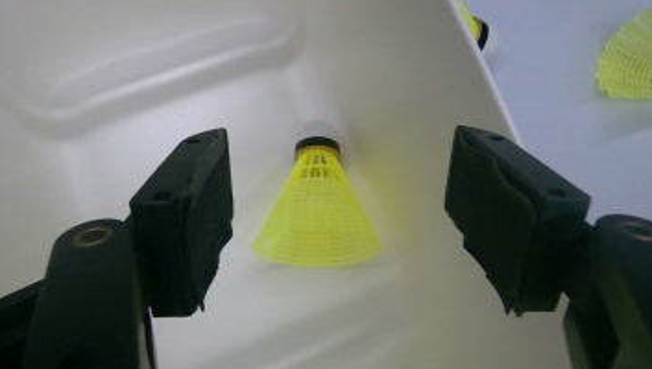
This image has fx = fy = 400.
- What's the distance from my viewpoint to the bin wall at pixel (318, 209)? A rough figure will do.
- Around 23 cm
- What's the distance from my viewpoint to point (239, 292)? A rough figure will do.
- Around 23 cm
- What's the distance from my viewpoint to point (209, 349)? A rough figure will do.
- Around 22 cm
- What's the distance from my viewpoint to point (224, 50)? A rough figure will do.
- Around 25 cm
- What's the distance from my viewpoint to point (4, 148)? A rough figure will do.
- Around 23 cm
